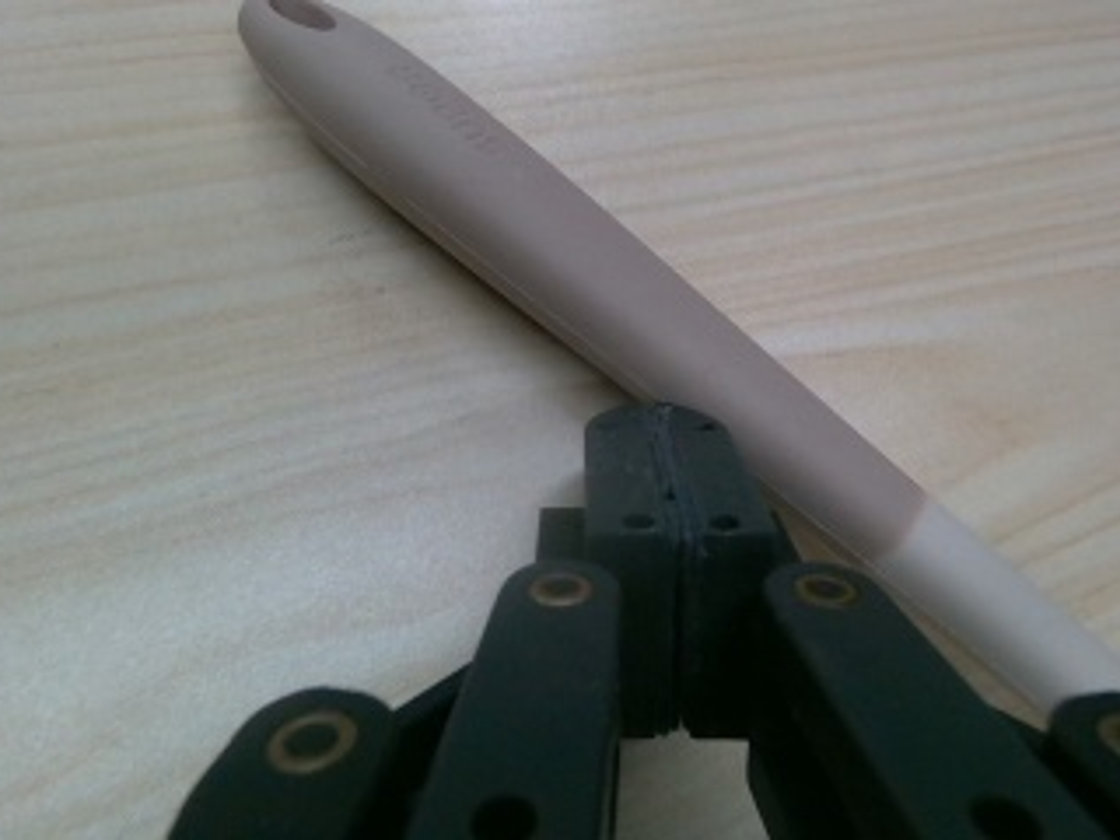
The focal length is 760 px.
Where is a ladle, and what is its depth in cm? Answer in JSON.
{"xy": [607, 299], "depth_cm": 9.4}
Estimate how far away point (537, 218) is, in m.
0.094
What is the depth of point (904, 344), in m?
0.133
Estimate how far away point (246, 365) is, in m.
0.115
